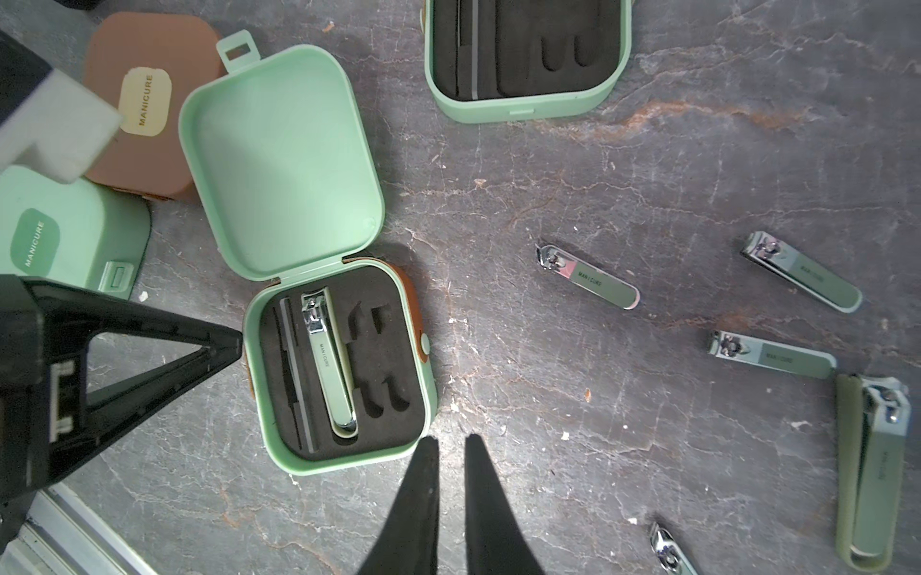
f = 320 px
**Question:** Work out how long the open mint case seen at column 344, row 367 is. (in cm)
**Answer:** Roughly 25.6 centimetres at its longest.

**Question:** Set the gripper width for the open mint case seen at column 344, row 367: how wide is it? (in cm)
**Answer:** It's about 10.0 centimetres across.

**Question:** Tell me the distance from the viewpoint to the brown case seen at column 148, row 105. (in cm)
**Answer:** 20.9 centimetres.

